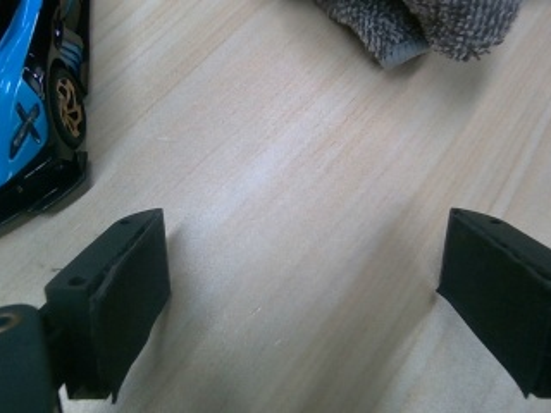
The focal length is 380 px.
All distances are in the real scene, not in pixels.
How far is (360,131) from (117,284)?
0.089m

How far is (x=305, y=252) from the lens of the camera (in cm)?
11.0

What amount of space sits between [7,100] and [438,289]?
12.5 centimetres

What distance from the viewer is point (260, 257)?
0.356 ft

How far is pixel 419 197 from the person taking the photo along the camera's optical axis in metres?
0.118

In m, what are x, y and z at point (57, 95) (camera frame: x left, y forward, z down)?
(0.058, 0.098, -0.029)

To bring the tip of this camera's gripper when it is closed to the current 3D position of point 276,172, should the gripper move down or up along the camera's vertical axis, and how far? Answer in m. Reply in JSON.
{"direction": "up", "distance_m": 0.018}

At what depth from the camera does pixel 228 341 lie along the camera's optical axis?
0.101 metres

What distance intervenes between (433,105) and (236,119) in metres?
0.068

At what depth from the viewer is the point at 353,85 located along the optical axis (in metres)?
0.130

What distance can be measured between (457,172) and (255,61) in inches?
3.04

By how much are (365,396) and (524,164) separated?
0.091m

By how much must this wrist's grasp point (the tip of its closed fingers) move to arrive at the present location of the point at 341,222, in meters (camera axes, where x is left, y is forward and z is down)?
(-0.012, 0.000, -0.003)

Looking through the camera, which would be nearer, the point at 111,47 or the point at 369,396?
the point at 369,396

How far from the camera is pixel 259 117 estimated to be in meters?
0.123

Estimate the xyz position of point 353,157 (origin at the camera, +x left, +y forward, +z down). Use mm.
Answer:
(-25, 121, -16)

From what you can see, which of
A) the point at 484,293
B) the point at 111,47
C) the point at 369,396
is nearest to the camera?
the point at 484,293

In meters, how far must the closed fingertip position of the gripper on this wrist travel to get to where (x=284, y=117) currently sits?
0.038

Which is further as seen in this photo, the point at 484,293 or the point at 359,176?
the point at 359,176

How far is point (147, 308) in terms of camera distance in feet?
0.259

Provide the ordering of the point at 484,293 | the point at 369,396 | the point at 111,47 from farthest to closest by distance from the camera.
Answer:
the point at 111,47 → the point at 369,396 → the point at 484,293

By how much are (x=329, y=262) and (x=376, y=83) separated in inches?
2.59

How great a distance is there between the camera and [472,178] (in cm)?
12.2

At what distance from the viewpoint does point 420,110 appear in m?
0.128

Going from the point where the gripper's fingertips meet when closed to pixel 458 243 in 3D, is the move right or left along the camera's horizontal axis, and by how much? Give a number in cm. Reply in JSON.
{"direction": "right", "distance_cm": 3.5}

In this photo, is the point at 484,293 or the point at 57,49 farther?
the point at 57,49

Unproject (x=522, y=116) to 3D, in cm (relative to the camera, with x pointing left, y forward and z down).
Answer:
(-8.6, 13.1, -3.2)
